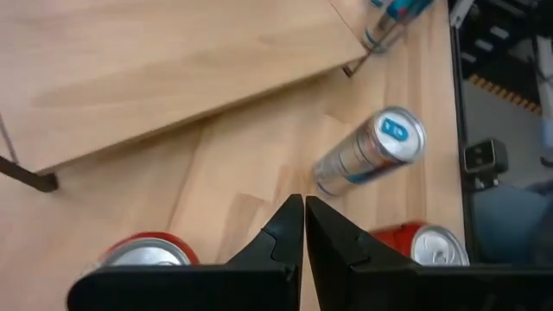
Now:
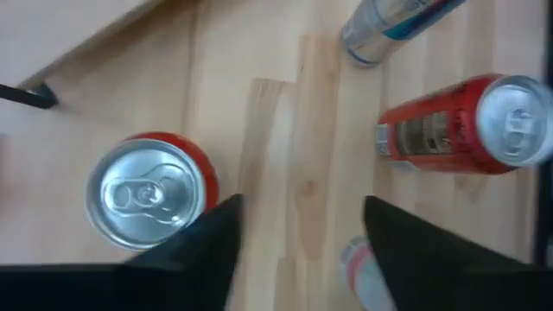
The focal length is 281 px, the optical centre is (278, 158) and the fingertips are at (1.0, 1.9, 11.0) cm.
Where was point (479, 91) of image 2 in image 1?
[413, 231]
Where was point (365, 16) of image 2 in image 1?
[332, 162]
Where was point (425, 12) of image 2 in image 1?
[373, 171]
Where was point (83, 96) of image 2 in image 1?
[84, 186]
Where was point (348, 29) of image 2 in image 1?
[319, 167]
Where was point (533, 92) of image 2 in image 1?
[450, 240]
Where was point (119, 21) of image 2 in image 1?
[145, 134]
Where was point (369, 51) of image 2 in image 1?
[333, 187]
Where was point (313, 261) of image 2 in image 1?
out of view
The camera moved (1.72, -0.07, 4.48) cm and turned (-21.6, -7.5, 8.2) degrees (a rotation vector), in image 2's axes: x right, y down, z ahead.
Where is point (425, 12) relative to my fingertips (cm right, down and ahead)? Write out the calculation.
Same point in image 1: (373, 171)
Lens distortion: small, but the point shifts too little to triangulate reliably
Depth by eye ≈ 18.1 cm
Right of the camera ≈ 9.6 cm
Down from the camera ≈ -9.5 cm
Offset = (right, down, depth) - fingertips = (9.6, -9.5, 18.1) - (1.0, 1.9, 11.0) = (8.6, -11.4, 7.1) cm
Would the fingertips close on that exact spot? no
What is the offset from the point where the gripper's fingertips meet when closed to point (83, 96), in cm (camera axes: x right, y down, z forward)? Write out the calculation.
Same point in image 1: (84, 186)
Lens distortion: small
Corrected for the turn = (84, 186) rotated by (21.6, 7.5, -8.2) degrees = (130, 104)
Shift in x = 130 - 83 = 47 px
Pixels from centre = 130 - 278 = -148 px
Depth = (focal length · move right - pixels from centre · move ahead) / shift = (281 · 1.72 - (-148) · 4.48) / 47 = (483.32 - (-663.04)) / 47 = 1146.36 / 47 = 24.4 cm
Right of the camera ≈ -17.2 cm
Down from the camera ≈ -5.5 cm
Offset = (right, down, depth) - fingertips = (-17.2, -5.5, 24.4) - (1.0, 1.9, 11.0) = (-18.2, -7.4, 13.4) cm
Would the fingertips close on that exact spot? no
